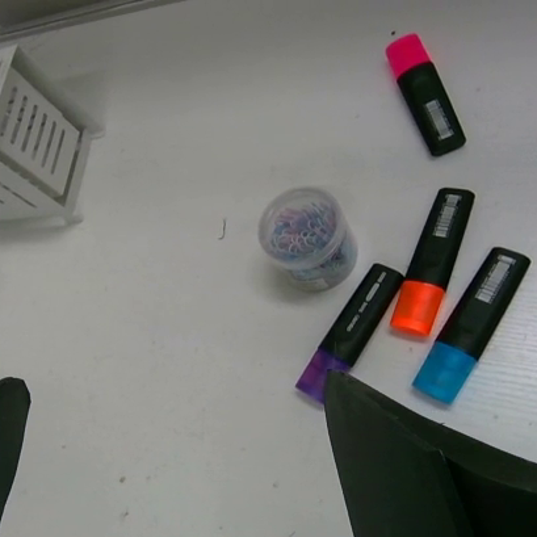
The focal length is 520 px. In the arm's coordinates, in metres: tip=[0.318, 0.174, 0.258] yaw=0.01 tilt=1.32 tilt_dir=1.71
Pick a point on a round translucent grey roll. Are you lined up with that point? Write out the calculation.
Round translucent grey roll: at (306, 236)
Where the gripper would land if lowered vertically: (354, 472)
Offset right in the picture: about -0.001 m
Offset up in the picture: about 0.149 m
Picture right, in the arm's axes = (cos(yaw), sin(yaw)) = (cos(0.01), sin(0.01)) = (1.000, 0.010)
Picture up, in the arm's axes = (-sin(yaw), cos(yaw)) = (-0.010, 1.000)
Move = offset right * picture right + offset up * picture up = -0.001 * (1.000, 0.010) + 0.149 * (-0.010, 1.000) = (-0.002, 0.149) m
Target = tip + move = (0.318, 0.174) + (-0.002, 0.149) = (0.316, 0.323) m
Length of the move = sqrt((-0.002)^2 + 0.149^2) = 0.149 m
Lined up (within 0.02 m)? 0.149 >= 0.02, so no
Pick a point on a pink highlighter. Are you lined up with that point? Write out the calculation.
Pink highlighter: at (424, 92)
Where the gripper would land if lowered vertically: (354, 472)
Offset right in the picture: about 0.093 m
Offset up in the picture: about 0.258 m
Picture right, in the arm's axes = (cos(yaw), sin(yaw)) = (cos(0.01), sin(0.01)) = (1.000, 0.010)
Picture up, in the arm's axes = (-sin(yaw), cos(yaw)) = (-0.010, 1.000)
Move = offset right * picture right + offset up * picture up = 0.093 * (1.000, 0.010) + 0.258 * (-0.010, 1.000) = (0.090, 0.259) m
Target = tip + move = (0.318, 0.174) + (0.090, 0.259) = (0.408, 0.433) m
Length of the move = sqrt(0.090^2 + 0.259^2) = 0.274 m
Lined up (within 0.02 m)? 0.274 >= 0.02, so no
